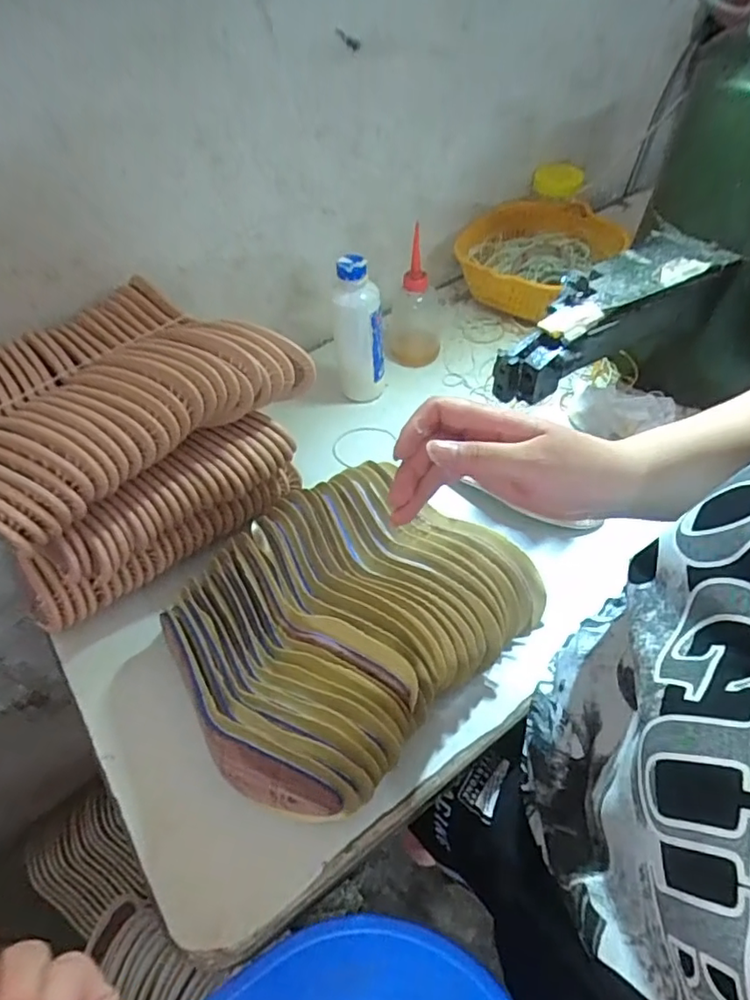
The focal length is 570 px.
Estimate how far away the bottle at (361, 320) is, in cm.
67.5
